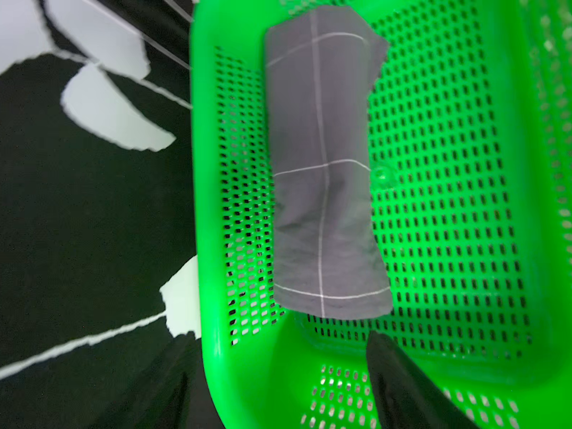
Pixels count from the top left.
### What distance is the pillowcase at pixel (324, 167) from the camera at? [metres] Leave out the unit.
0.189

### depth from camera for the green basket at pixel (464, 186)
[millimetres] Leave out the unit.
185

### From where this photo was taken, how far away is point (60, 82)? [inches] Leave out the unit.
6.8

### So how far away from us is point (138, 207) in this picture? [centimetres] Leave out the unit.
20.5

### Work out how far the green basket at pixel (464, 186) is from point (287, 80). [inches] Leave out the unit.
6.4

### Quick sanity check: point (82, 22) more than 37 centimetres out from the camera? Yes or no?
No

